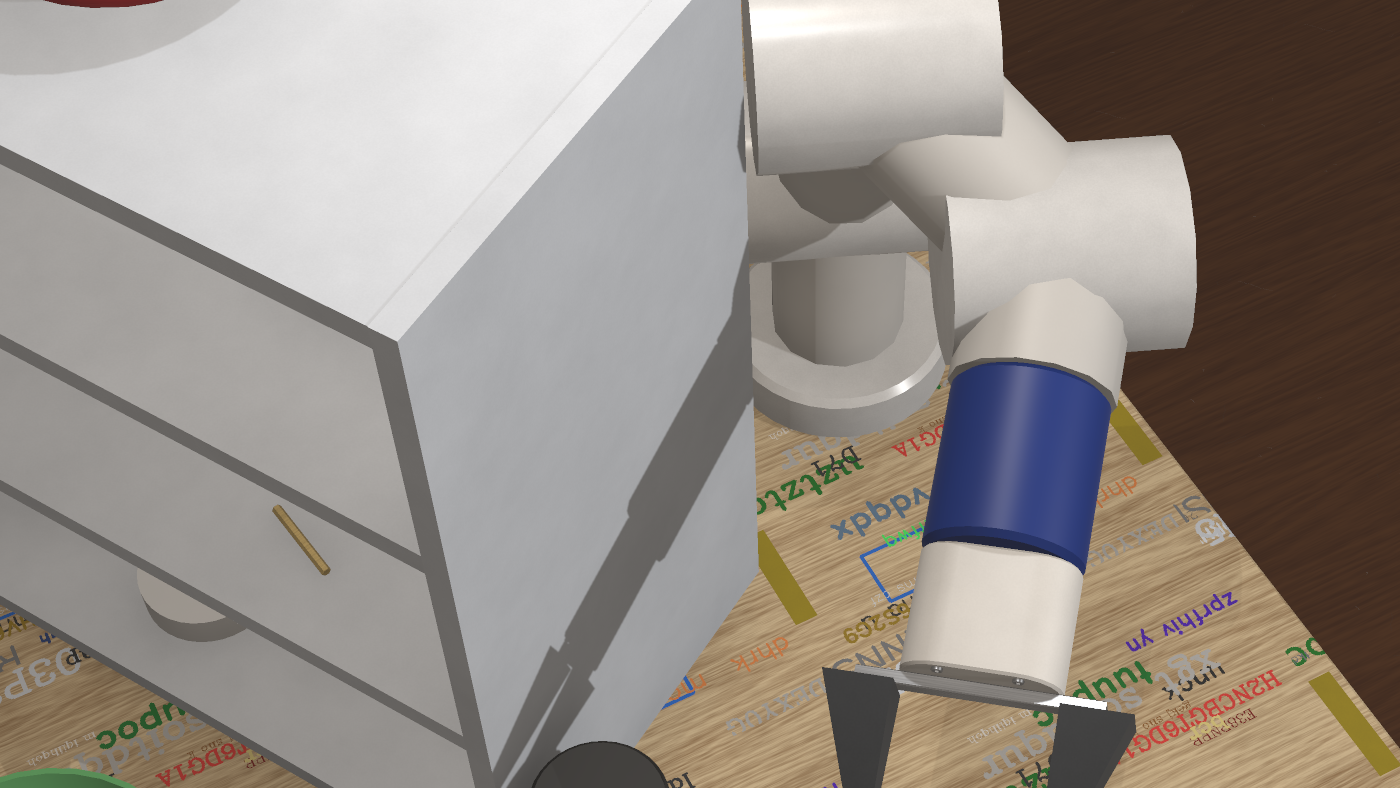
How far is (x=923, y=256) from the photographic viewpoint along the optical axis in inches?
57.78

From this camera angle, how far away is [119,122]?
3.040ft

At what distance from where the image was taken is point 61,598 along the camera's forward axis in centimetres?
133.0

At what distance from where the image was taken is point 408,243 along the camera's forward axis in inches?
34.87

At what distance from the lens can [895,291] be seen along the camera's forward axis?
134.8 cm

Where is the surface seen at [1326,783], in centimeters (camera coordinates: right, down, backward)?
(31.8, 19.8, -125.1)

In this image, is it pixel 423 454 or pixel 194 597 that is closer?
pixel 423 454

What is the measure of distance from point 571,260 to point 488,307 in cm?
5.8

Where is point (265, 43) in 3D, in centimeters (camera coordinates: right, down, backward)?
(-16.7, -13.5, -94.9)

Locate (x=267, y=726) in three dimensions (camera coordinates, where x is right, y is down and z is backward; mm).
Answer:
(-225, 173, -1278)

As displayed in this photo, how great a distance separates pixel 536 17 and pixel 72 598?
0.533 metres

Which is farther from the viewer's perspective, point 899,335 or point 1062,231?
point 899,335

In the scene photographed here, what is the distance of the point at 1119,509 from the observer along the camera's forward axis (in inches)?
53.35

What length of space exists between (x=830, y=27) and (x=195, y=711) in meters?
0.520

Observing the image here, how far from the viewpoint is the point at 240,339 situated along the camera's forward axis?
105.2cm

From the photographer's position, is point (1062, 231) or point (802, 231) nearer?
point (1062, 231)

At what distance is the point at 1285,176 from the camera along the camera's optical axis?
8.496 ft

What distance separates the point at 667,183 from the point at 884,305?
1.187 ft

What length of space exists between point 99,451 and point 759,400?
1.238 feet

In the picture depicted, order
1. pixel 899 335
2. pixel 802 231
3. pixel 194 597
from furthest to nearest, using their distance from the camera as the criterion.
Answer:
1. pixel 899 335
2. pixel 802 231
3. pixel 194 597

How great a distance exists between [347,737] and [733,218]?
1.218 feet

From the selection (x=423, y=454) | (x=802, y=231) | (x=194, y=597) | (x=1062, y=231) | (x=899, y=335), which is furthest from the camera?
(x=899, y=335)

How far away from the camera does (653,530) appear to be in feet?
3.826
